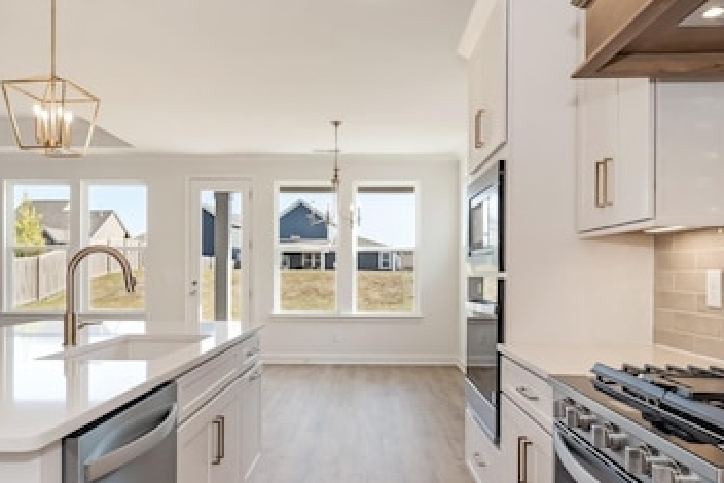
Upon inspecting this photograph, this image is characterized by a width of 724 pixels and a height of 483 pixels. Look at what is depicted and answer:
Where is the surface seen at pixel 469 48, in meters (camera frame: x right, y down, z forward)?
(0.51, -0.90, 3.11)

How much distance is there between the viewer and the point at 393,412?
5.02m

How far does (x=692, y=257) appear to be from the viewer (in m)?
2.20

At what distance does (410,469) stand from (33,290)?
20.0 feet

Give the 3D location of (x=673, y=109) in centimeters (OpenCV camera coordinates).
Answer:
(92, -38, 194)

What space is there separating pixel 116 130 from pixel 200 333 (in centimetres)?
436

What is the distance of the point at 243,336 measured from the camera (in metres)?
2.72

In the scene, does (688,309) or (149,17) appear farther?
(149,17)

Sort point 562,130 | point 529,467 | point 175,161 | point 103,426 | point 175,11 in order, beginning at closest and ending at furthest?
1. point 103,426
2. point 529,467
3. point 562,130
4. point 175,11
5. point 175,161

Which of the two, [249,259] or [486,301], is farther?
[249,259]

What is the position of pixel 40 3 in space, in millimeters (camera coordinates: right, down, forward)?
(-1801, -1316, 3549)

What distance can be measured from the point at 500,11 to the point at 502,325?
1.21 m

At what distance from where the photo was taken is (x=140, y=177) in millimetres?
7691

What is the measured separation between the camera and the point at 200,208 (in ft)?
25.5

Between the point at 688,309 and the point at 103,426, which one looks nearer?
the point at 103,426

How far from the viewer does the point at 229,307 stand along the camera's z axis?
25.5 feet

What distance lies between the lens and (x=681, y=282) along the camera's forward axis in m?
2.25

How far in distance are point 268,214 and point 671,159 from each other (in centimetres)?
619

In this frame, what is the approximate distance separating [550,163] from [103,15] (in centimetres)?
271

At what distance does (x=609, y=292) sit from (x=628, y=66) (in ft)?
3.10

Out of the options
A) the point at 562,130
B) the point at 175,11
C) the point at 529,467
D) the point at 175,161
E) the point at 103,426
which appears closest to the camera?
the point at 103,426

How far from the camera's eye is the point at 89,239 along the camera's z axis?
7.68m

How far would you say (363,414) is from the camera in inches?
194
